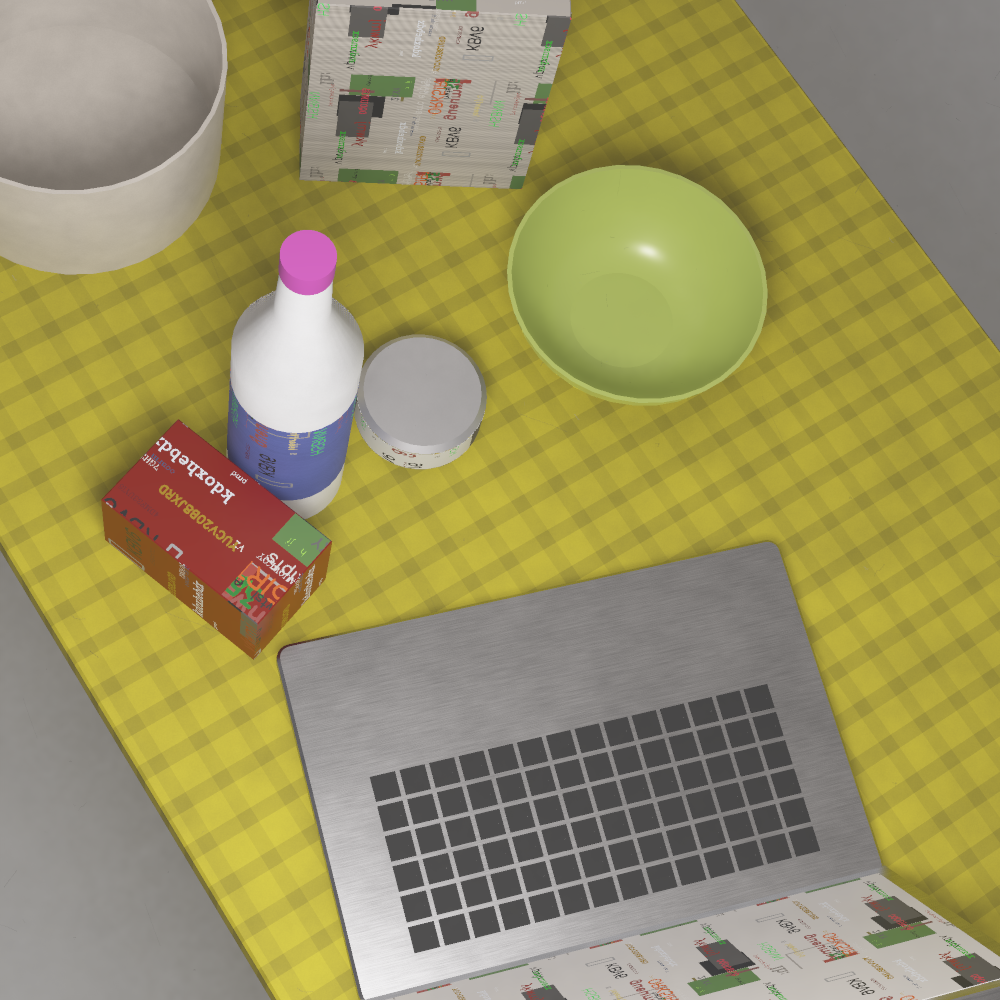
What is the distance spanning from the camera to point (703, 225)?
1485 millimetres

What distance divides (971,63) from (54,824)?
136.7 cm

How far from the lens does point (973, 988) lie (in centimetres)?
116.8

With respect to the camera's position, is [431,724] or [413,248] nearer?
[431,724]

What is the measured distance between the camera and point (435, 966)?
1.310m

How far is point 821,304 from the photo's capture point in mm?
1521

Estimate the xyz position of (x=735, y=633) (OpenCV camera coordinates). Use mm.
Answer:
(152, 86, 1412)

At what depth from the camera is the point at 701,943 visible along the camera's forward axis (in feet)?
4.244

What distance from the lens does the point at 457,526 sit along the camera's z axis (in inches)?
56.14

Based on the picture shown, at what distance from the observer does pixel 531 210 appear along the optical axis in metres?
1.446

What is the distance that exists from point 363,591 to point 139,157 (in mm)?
342

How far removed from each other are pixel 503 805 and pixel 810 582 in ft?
0.856

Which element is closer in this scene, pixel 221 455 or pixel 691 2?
pixel 221 455

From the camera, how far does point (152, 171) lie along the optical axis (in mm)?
1360

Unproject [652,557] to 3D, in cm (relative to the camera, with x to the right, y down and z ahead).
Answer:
(10.0, 3.8, 143.6)

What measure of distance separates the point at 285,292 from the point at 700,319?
412 mm

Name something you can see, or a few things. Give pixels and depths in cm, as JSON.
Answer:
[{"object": "laptop", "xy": [609, 802], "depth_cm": 136.0}, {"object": "bottle", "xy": [295, 380], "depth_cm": 122.3}]

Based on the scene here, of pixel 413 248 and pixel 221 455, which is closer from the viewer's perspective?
pixel 221 455
